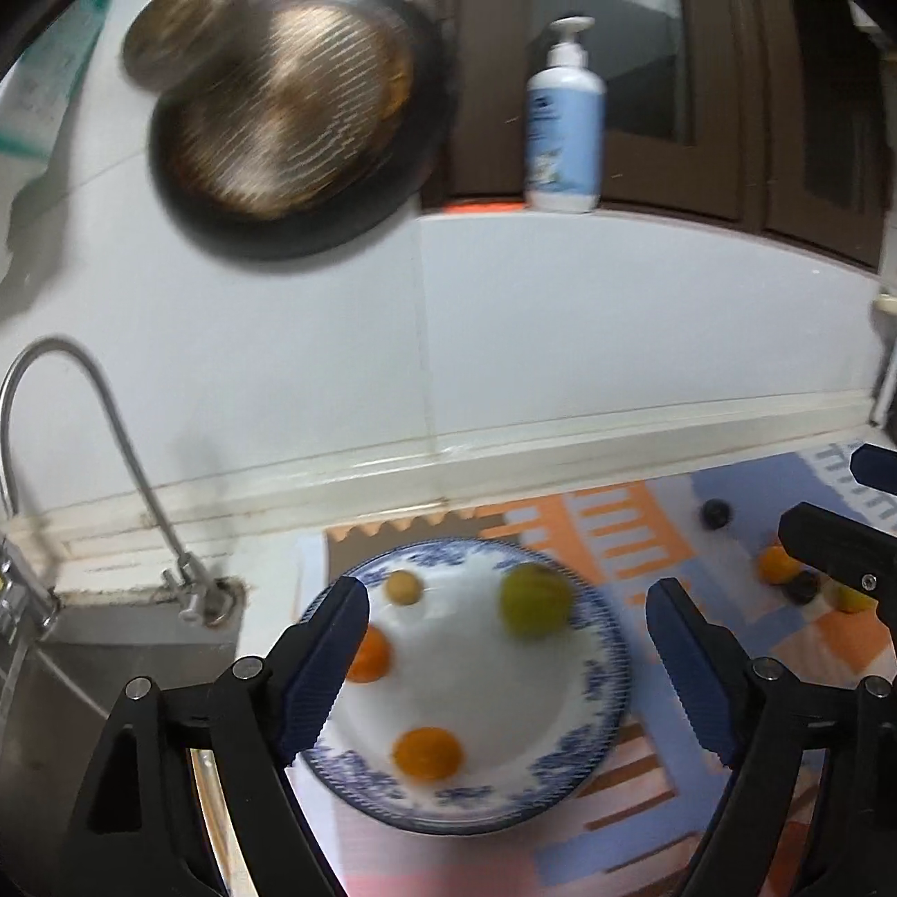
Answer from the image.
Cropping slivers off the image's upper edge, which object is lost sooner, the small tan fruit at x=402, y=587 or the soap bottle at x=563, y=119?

The soap bottle

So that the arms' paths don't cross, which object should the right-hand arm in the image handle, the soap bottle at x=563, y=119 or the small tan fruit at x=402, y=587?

The soap bottle

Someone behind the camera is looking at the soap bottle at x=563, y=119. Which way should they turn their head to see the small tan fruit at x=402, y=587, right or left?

Left

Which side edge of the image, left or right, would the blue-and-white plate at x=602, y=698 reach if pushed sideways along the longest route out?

Left

